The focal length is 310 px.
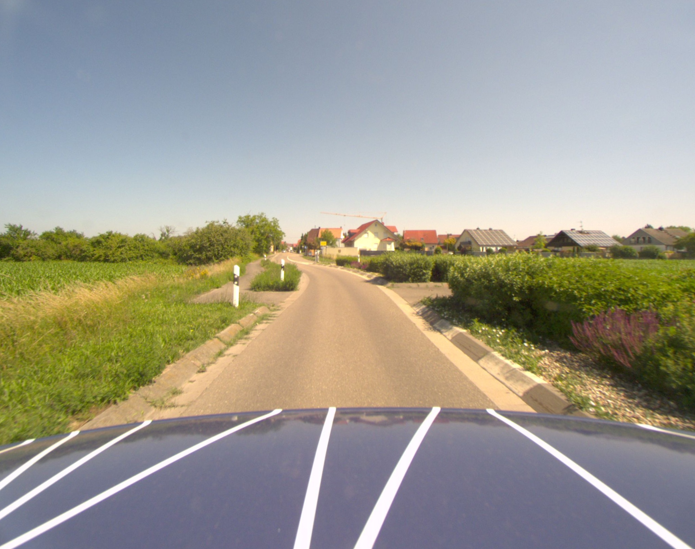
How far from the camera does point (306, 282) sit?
1644cm

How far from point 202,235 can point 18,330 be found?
1700 inches

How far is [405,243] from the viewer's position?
76708 millimetres

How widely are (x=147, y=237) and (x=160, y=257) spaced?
5486mm

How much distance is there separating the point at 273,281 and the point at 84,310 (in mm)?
7053

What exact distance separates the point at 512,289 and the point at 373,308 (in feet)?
13.4

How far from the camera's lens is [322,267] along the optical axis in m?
30.2

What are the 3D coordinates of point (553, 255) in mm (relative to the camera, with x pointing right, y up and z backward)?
(46729, 4482, -72572)

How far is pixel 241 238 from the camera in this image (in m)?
45.3

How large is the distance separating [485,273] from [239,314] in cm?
540

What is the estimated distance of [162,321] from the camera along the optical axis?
251 inches

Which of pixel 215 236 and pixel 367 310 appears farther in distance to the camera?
pixel 215 236

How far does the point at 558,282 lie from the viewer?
5.47m

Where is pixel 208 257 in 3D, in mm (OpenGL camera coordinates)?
(-20029, 2394, -42950)

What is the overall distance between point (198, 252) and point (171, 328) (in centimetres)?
4232

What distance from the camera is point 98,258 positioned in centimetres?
4667

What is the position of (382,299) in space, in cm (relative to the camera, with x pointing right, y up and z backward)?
(117, -83, -1058)

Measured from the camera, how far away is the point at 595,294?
15.4 feet

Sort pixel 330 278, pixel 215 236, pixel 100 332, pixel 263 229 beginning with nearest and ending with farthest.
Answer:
pixel 100 332 < pixel 330 278 < pixel 215 236 < pixel 263 229

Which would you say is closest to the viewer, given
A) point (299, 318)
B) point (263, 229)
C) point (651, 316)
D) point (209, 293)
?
point (651, 316)

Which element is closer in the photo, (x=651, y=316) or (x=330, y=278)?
(x=651, y=316)

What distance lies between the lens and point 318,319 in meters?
7.60

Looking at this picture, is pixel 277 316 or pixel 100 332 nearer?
pixel 100 332
